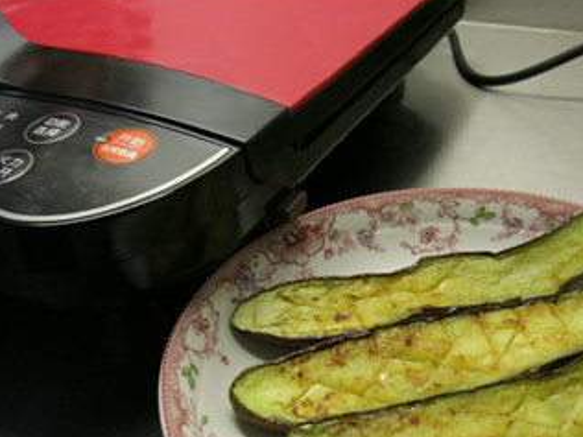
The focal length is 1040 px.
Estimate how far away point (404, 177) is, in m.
0.512
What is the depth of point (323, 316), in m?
0.400
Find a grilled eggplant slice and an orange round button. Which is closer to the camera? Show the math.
Grilled eggplant slice: at (475, 268), depth ~ 41.4 cm
Orange round button: at (124, 146), depth ~ 36.7 cm
Comparison: 36.7 < 41.4
Closer to the camera: orange round button
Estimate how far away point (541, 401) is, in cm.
35.3
